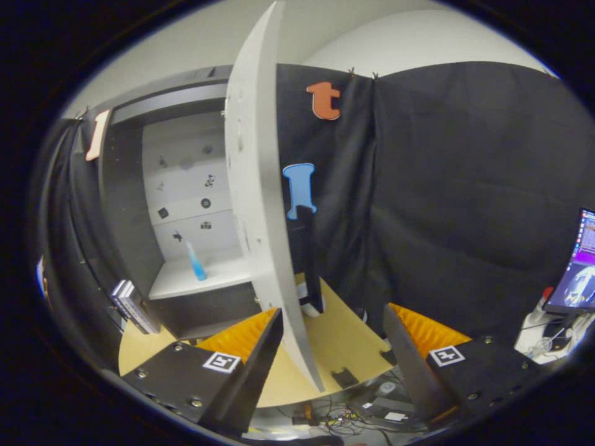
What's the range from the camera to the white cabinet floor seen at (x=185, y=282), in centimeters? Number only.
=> 50.5
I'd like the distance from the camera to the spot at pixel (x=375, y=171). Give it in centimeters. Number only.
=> 103.9
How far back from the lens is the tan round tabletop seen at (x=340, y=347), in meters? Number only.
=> 0.509
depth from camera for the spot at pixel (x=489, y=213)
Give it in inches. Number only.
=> 18.6
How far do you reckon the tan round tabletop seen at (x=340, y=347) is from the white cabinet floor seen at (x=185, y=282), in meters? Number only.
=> 0.518
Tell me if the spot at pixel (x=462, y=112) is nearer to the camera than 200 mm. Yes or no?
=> no
